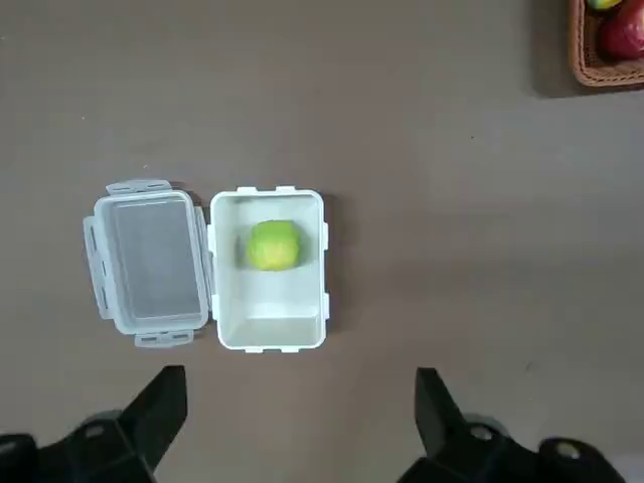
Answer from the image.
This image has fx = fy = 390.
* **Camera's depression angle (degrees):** 82
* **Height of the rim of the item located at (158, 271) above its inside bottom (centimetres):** 10
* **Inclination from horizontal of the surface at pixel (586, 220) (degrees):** 0
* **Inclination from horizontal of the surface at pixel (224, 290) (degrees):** 82
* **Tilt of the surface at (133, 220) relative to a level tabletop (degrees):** 1
